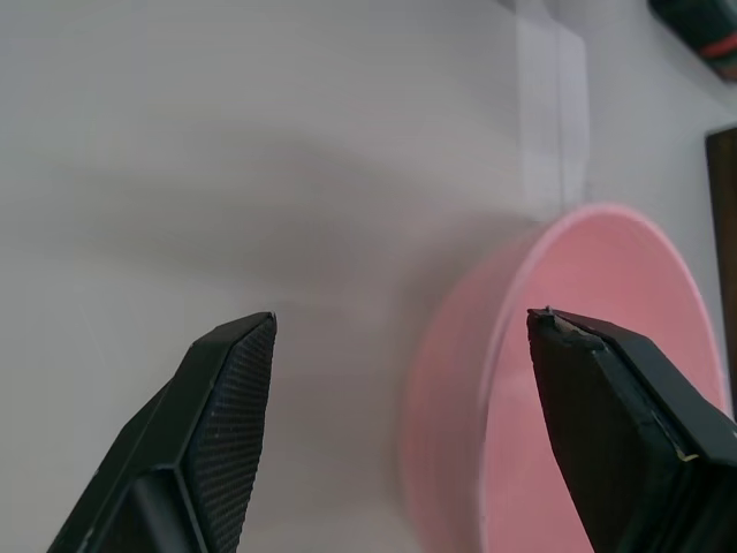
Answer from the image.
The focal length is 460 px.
> From the camera, how far is the surface at [501, 183]? Use a full sentence.
The camera is separated from the surface at [501, 183] by 20.1 centimetres.
> please estimate depth for the surface at [418, 204]
Use a full sentence.
From where the picture was taken, the surface at [418, 204] is about 16.9 centimetres away.
> In this picture, how far from the camera is the surface at [681, 19]? Use a full sentence.
In camera coordinates, the surface at [681, 19] has a depth of 30.5 centimetres.
> What depth does the camera see the surface at [408, 378] at? Use a full sentence.
The range from the camera to the surface at [408, 378] is 15.5 centimetres.
> The surface at [290, 152] is further than the surface at [182, 273] by how much? Use a full sentence.
The distance from the camera to the surface at [290, 152] minus the distance to the surface at [182, 273] comes out to 2.2 centimetres.
> what is distance of the surface at [144, 441] to the camera
Use a full sentence.
The surface at [144, 441] sits 6.1 centimetres from the camera.
> how far the surface at [501, 183] from the surface at [418, 204]
Use a full sentence.
Measured in 3D, the distance from the surface at [501, 183] to the surface at [418, 204] is 5.4 centimetres.
